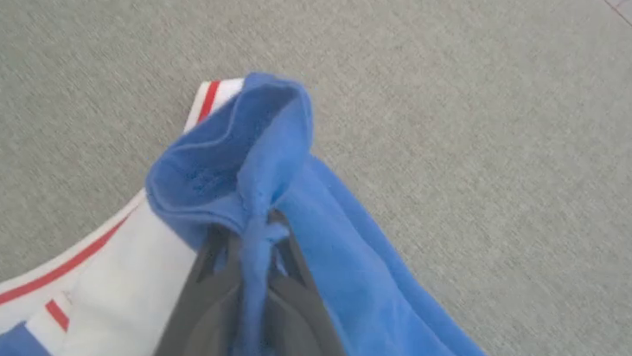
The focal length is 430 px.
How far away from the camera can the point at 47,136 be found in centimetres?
18.1

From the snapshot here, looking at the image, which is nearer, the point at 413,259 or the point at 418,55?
the point at 413,259

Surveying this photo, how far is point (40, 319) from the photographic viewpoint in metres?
0.147

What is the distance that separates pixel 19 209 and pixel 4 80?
68 mm

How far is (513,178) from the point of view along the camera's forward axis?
0.784 ft

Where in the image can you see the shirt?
(387, 320)

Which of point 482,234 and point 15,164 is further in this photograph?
point 482,234

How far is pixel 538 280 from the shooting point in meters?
0.222

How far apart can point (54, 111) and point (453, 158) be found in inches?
7.87

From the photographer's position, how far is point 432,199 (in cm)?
22.0

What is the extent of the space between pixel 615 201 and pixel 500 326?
10.2cm

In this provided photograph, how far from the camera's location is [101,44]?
0.202 meters

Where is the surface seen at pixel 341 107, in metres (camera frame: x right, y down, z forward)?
(0.012, -0.036, 0.224)

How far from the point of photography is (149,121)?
0.194 m

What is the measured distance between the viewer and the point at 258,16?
0.231m

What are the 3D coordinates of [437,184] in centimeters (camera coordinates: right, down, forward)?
(5.8, 0.4, 22.4)

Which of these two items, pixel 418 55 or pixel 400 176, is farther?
pixel 418 55

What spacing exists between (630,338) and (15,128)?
1.015 feet
